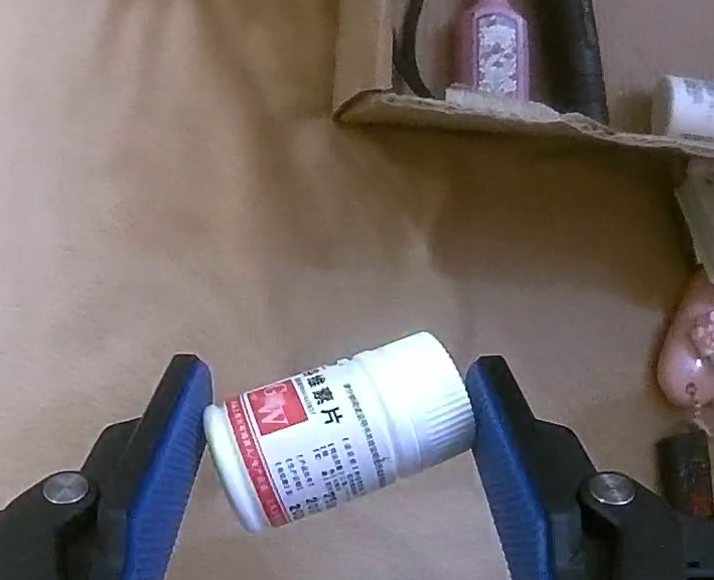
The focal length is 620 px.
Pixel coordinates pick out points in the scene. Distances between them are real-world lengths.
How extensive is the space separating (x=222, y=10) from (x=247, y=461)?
0.522 feet

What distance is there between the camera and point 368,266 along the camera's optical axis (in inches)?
7.39

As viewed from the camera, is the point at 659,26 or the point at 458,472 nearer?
the point at 458,472

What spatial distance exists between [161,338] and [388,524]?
0.087 m

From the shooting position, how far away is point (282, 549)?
174 mm

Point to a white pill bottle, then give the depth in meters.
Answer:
[340, 428], 0.101 meters

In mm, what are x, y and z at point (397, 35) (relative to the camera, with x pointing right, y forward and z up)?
(14, 198, 86)

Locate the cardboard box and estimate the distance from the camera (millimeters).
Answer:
[668, 145], 117 millimeters

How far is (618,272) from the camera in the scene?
7.81 inches

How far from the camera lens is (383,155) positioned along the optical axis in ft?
0.632

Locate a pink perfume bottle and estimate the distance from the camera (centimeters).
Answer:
(491,39), 19.0 centimeters

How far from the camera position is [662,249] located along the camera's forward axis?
0.662ft

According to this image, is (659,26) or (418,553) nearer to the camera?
(418,553)

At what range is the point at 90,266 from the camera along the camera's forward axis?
0.584 ft

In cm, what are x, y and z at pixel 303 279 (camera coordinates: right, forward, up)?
(-1.6, 18.5, 0.3)

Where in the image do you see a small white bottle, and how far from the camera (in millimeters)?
(713, 113), 189 millimeters

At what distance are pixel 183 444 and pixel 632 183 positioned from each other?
0.576ft

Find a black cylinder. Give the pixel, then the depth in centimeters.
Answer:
(564, 9), 18.9 centimeters

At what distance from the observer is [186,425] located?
0.330ft

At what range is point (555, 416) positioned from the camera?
0.621ft

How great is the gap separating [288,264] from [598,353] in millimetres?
104
